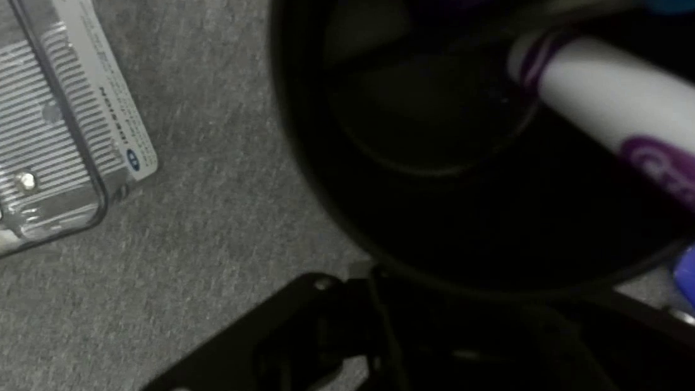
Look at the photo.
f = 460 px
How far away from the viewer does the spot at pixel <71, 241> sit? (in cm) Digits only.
23.6

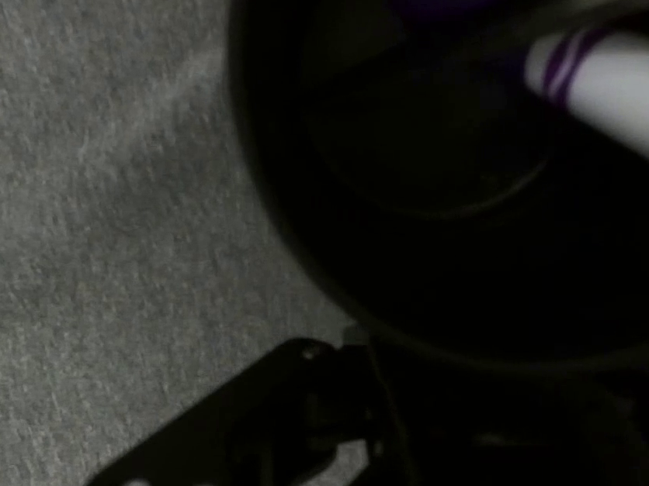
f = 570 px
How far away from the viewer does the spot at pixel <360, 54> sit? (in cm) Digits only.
16.2

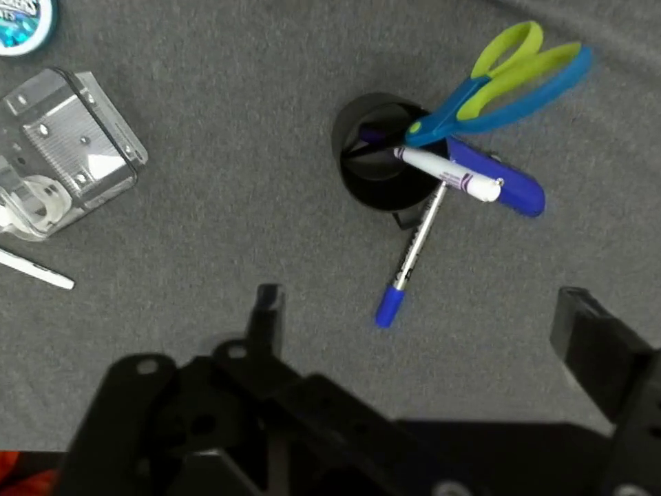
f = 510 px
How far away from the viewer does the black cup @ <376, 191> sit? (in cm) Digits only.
42.4

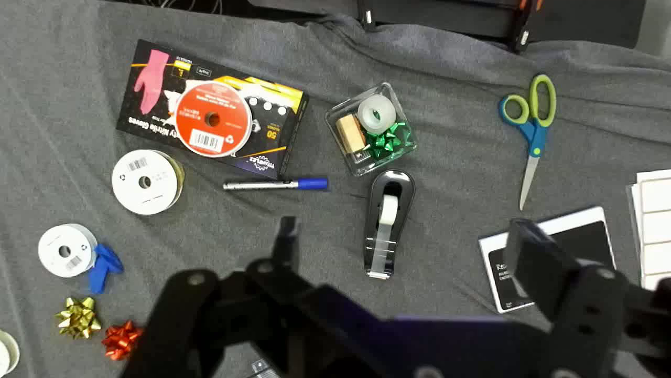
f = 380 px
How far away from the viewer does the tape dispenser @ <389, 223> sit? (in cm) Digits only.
56.5

